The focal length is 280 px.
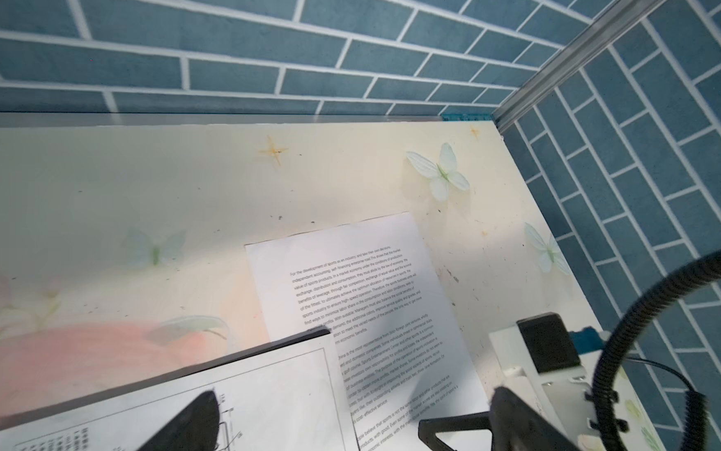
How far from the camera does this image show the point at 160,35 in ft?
0.72

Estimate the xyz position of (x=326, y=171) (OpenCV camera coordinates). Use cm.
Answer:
(-4.1, -5.8, 32.9)

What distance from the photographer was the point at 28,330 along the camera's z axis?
0.549ft

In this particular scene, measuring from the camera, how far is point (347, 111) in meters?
0.41

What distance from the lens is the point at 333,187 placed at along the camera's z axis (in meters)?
0.32

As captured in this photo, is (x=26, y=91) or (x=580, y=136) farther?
(x=580, y=136)

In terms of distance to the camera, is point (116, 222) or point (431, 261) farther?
point (431, 261)

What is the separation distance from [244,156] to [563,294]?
0.53 metres

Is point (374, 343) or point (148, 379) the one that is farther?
point (374, 343)

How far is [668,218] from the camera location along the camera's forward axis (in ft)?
1.46

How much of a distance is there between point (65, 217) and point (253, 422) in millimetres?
202

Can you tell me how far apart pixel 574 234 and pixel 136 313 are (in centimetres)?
68.2

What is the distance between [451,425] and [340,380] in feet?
0.32

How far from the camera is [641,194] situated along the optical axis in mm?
466

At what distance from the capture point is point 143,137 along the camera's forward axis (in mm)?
247

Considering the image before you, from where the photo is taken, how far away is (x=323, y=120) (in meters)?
0.38

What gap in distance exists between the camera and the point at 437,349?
30.7 centimetres

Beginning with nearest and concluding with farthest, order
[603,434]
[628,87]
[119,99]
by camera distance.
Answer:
[603,434], [119,99], [628,87]

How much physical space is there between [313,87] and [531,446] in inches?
13.96

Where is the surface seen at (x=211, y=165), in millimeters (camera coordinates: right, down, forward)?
(-146, -54, 266)

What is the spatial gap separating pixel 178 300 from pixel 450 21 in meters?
0.39

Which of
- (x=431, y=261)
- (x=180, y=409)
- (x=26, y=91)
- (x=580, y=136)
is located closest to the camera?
(x=180, y=409)

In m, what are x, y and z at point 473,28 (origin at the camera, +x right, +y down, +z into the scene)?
(0.141, -0.229, 0.360)
